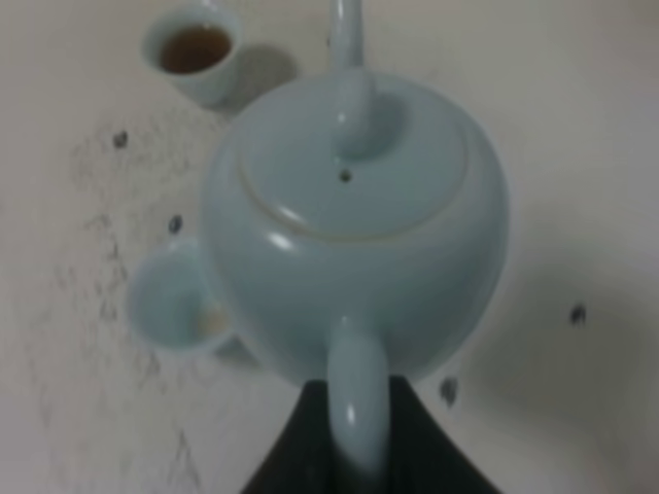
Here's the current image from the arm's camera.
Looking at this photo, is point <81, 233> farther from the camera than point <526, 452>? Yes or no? Yes
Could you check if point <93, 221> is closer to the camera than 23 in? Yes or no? Yes
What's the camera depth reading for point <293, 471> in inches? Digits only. 3.2
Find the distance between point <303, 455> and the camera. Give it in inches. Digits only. 3.4
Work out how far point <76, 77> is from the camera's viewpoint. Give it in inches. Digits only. 15.5
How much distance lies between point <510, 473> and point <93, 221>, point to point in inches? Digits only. 9.6
